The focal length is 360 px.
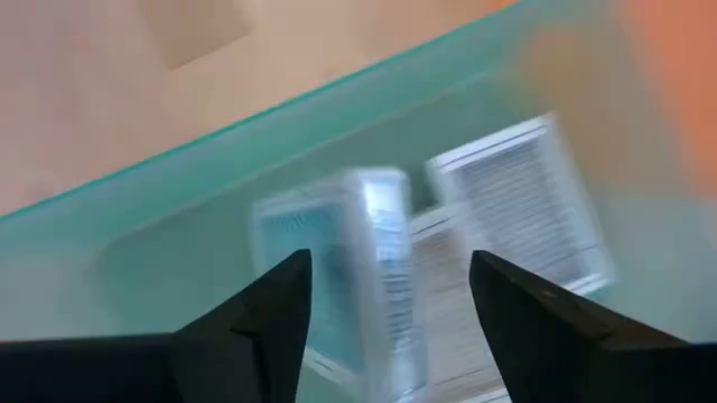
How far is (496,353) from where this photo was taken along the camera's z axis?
0.090 meters

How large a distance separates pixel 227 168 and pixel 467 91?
5.74 inches

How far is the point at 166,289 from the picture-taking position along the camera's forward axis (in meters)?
0.189

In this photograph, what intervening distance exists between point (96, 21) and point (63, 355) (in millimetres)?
226

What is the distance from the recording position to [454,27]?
219mm

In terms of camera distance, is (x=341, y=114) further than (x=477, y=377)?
Yes

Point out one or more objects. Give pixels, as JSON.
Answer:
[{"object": "blurred card", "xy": [381, 269]}]

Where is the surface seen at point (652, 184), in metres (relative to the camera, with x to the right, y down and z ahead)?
(0.183, -0.012, 0.225)

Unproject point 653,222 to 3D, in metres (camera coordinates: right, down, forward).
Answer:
(0.183, 0.012, 0.223)

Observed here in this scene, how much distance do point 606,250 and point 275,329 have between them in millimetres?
223

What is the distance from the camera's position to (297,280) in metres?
0.085

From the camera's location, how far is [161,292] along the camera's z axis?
0.188 metres

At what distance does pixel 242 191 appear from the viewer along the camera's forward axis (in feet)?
0.647

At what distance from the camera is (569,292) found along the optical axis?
0.249 feet

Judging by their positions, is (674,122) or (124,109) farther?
(674,122)

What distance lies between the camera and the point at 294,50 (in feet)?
0.677

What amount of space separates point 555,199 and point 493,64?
8.9cm
